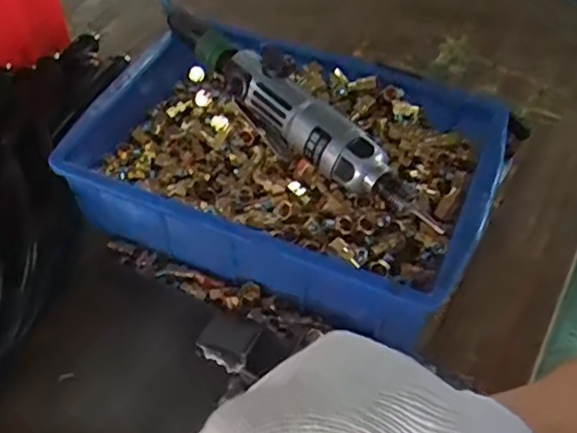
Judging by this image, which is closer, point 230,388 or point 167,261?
point 230,388

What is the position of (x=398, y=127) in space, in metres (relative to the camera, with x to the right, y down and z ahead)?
(0.084, -0.068, 0.470)

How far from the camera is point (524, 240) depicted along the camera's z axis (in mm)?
534

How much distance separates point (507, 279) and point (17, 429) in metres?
0.440

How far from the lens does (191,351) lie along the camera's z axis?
0.414 metres

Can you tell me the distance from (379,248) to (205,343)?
0.134 meters

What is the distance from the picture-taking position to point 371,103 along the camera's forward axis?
482 mm

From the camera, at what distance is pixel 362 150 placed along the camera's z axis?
413 millimetres

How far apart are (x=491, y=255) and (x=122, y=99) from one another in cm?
35.8

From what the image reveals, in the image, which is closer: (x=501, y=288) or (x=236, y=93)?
(x=236, y=93)

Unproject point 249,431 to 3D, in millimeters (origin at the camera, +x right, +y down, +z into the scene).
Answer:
(-9, 52, 148)

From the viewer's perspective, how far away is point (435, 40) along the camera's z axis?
0.685 meters

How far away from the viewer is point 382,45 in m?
0.676

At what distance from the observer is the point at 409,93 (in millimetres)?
524

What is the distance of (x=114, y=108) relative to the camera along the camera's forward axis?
49.7 centimetres

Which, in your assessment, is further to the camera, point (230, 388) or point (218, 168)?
point (218, 168)

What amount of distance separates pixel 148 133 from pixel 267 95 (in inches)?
4.34

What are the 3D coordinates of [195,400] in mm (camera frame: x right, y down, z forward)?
(-60, 118, 395)

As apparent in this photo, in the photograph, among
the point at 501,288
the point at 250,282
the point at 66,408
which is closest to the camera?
the point at 66,408

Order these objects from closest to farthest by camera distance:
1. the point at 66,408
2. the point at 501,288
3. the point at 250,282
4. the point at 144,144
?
the point at 66,408, the point at 250,282, the point at 144,144, the point at 501,288

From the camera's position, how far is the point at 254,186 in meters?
0.450

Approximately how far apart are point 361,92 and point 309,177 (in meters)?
0.091

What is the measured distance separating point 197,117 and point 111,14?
0.272 meters
